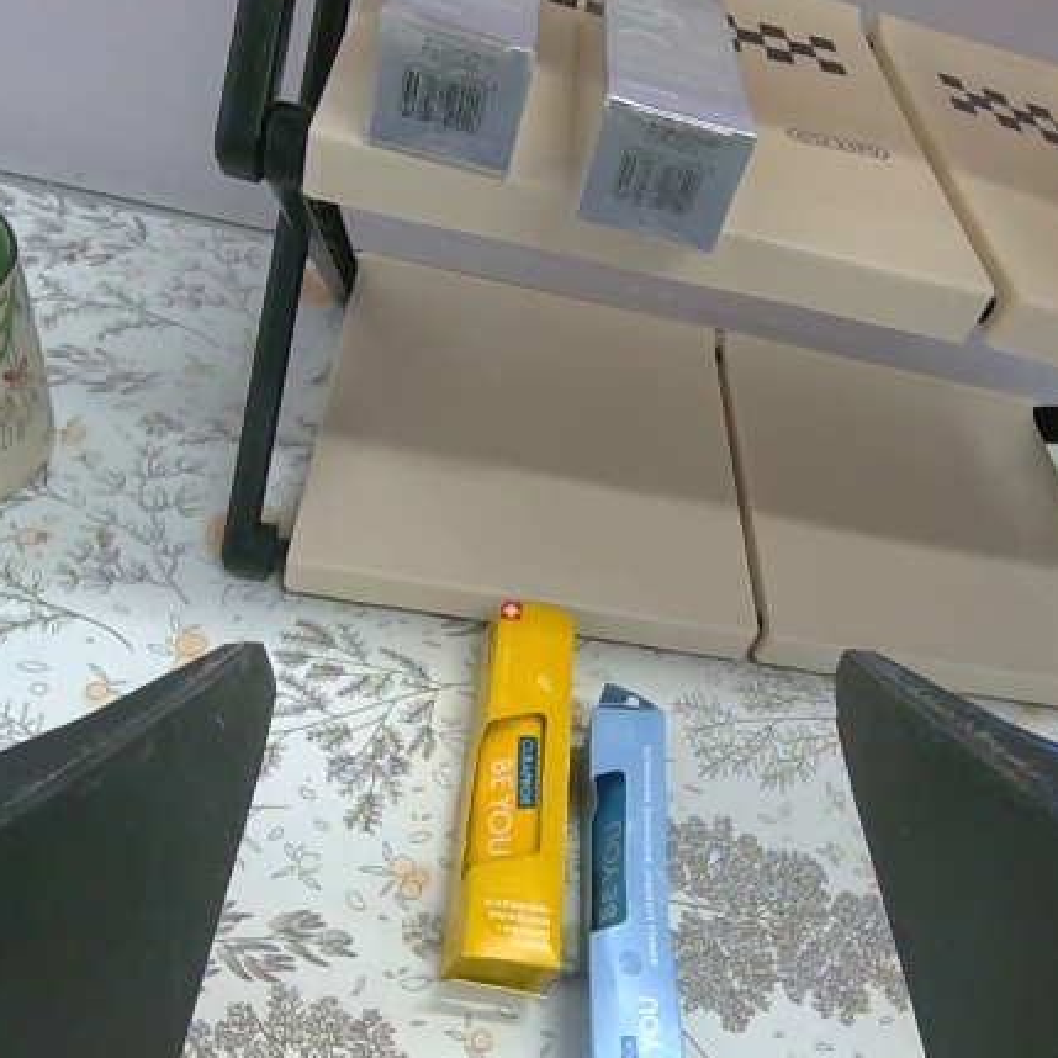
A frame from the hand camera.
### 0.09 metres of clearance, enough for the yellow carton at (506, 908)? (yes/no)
yes

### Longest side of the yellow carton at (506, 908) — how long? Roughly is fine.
roughly 0.16 metres

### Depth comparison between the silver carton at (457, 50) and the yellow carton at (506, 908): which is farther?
the yellow carton

